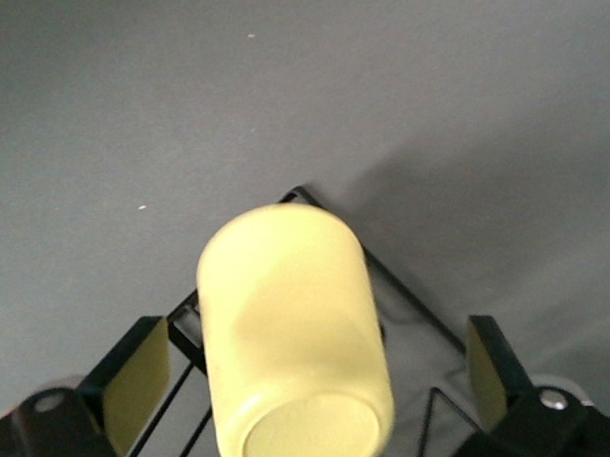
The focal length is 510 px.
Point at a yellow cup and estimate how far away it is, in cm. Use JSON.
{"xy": [291, 343], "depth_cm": 15.8}
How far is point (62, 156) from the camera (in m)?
0.331
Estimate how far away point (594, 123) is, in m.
0.279
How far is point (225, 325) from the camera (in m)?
0.170
